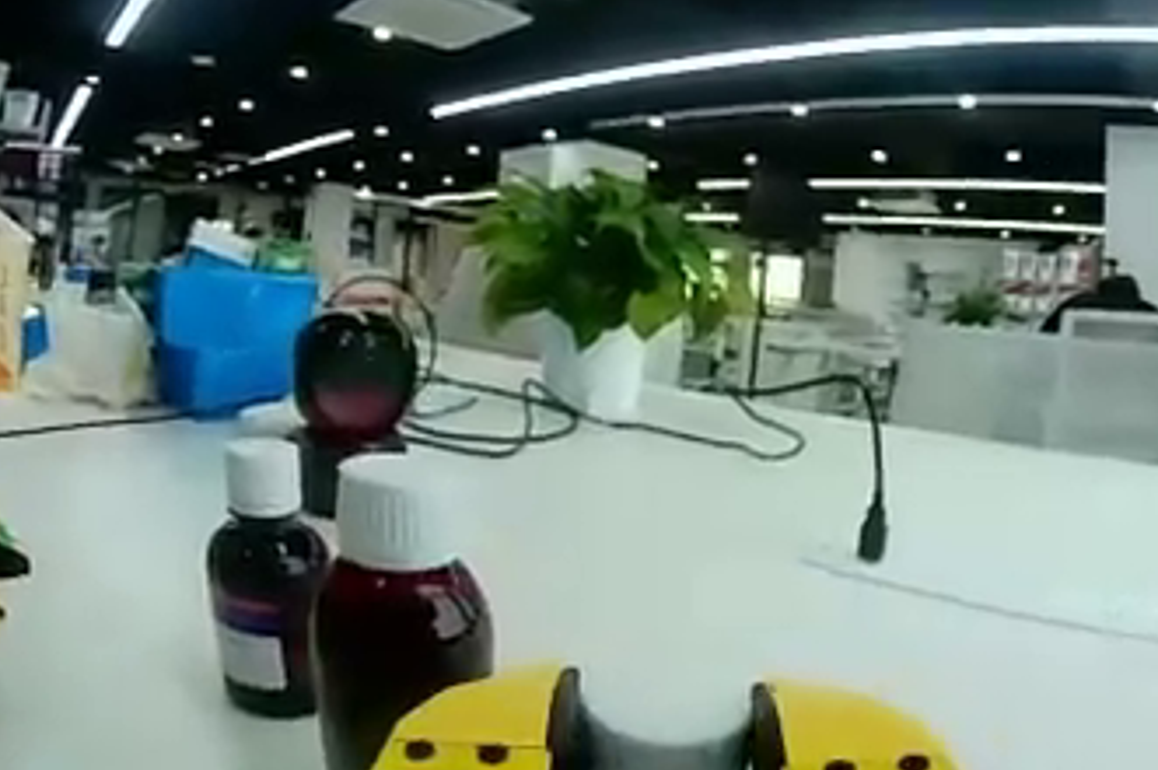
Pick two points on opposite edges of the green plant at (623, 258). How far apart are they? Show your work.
Real size ≈ 28.2 cm
Opposite edges: (487, 271), (713, 251)
Apparent size = √((713 − 487)² + (271 − 251)²) = 227 px
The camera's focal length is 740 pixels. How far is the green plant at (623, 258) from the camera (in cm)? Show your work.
Distance from the camera = focal length × real size / apparent size = 740 × 28.2 / 227 = 91.9 cm
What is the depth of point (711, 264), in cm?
91.7
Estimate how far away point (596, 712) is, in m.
0.10
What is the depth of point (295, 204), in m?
5.40
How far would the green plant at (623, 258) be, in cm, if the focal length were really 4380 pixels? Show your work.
Distance from the camera = focal length × real size / apparent size = 4380 × 28.2 / 227 = 544.1 cm
